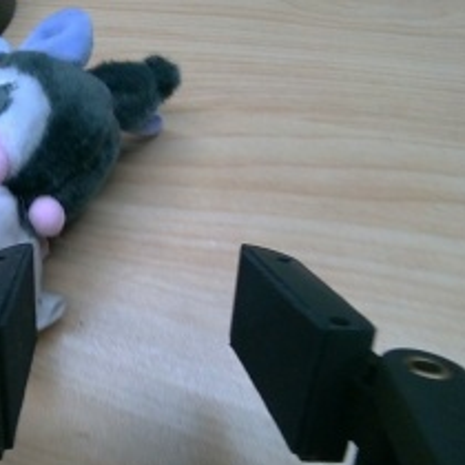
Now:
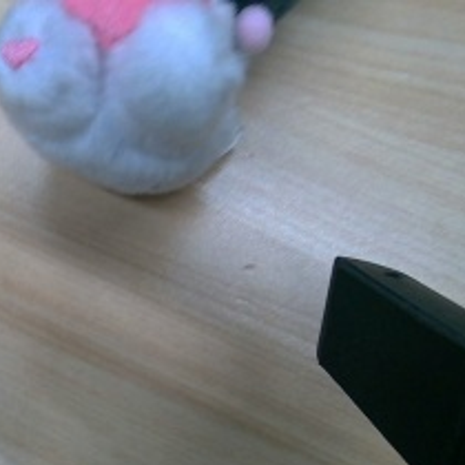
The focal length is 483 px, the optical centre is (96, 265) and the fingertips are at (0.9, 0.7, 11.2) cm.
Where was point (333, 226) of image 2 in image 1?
[163, 384]
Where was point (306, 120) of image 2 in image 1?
[131, 288]
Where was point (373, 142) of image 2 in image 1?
[193, 301]
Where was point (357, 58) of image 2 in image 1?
[172, 232]
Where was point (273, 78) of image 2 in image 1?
[98, 255]
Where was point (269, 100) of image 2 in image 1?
[96, 274]
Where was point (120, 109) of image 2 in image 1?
out of view
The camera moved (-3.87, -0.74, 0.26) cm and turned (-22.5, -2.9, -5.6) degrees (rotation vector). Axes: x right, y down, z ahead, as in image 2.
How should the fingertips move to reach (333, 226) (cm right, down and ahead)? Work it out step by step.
Same point in image 1: (163, 384)
Lens distortion: small
Corrected for the turn = (163, 384) rotated by (22.5, 2.9, 5.6) degrees = (184, 199)
Shift in x = 184 - 333 = -149 px
Pixels from centre = 184 - 96 = 88 px
Depth = (focal length × move right - pixels from centre × move ahead) / shift = (483 × (-3.87) - 88 × 0.26) / (-149) = (-1869.21 - 22.88) / (-149) = -1892.09 / (-149) = 12.7 cm
Right of the camera = (x - centre x) × depth / focal length = (333 - 96) × 12.7 / 483 = 6.2 cm
Down from the camera = (y - centre y) × depth / focal length = (226 - 265) × 12.7 / 483 = -1.0 cm
Offset = (right, down, depth) - fingertips = (6.2, -1.0, 12.7) - (0.9, 0.7, 11.2) = (5.3, -1.7, 1.5) cm
Between the fingers? no
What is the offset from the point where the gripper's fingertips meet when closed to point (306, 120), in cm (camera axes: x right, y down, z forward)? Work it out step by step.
Same point in image 1: (131, 288)
Lens distortion: small
Corrected for the turn = (131, 288) rotated by (22.5, 2.9, 5.6) degrees = (166, 96)
Shift in x = 166 - 306 = -140 px
Pixels from centre = 166 - 96 = 70 px
Depth = (focal length × move right - pixels from centre × move ahead) / shift = (483 × (-3.87) - 70 × 0.26) / (-140) = (-1869.21 - 18.2) / (-140) = -1887.41 / (-140) = 13.5 cm
Right of the camera = (x - centre x) × depth / focal length = (306 - 96) × 13.5 / 483 = 5.9 cm
Down from the camera = (y - centre y) × depth / focal length = (120 - 265) × 13.5 / 483 = -4.1 cm
Offset = (right, down, depth) - fingertips = (5.9, -4.1, 13.5) - (0.9, 0.7, 11.2) = (5.0, -4.8, 2.3) cm
Between the fingers? no
